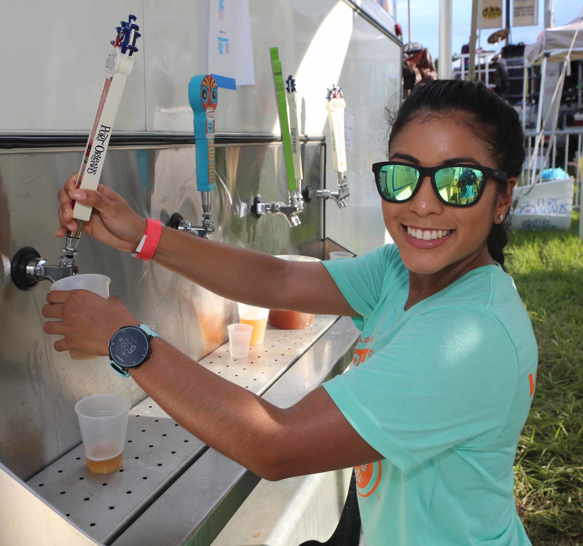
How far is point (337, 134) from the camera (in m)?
2.27
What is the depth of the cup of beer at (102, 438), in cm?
107.1
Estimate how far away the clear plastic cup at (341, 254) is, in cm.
236.3
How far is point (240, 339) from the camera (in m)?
1.63
